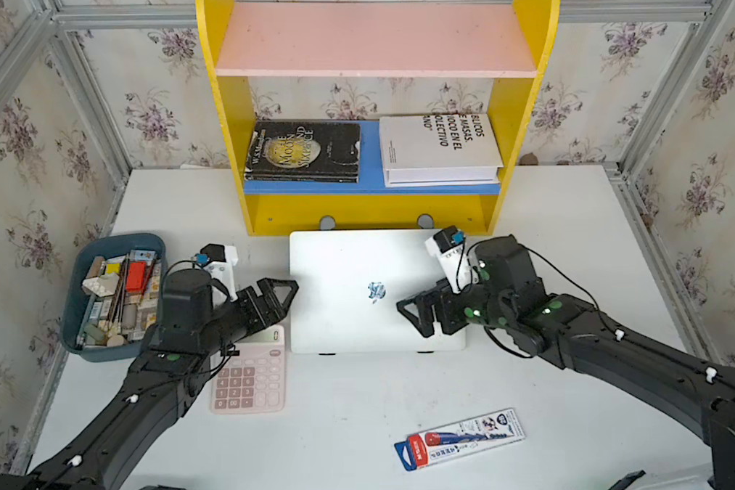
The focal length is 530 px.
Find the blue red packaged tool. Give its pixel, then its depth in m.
(476, 434), 0.836 m
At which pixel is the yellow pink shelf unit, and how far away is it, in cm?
(352, 113), 117.5 cm
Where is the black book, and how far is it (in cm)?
(280, 150), 104.2 cm
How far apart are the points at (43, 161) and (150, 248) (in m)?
0.246
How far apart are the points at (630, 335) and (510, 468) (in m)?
0.383
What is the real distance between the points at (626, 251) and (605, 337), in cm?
60.2
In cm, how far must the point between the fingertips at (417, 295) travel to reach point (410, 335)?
7.8
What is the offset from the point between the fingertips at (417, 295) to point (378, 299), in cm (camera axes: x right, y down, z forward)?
-6.1, 1.6, 6.2
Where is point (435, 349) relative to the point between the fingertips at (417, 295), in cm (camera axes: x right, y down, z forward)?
4.1, 10.6, 7.8
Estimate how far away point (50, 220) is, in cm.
98.0
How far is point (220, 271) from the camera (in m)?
0.784
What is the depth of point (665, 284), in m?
1.059
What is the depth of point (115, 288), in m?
0.985
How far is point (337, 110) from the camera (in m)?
1.172
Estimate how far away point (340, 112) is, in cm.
117.5
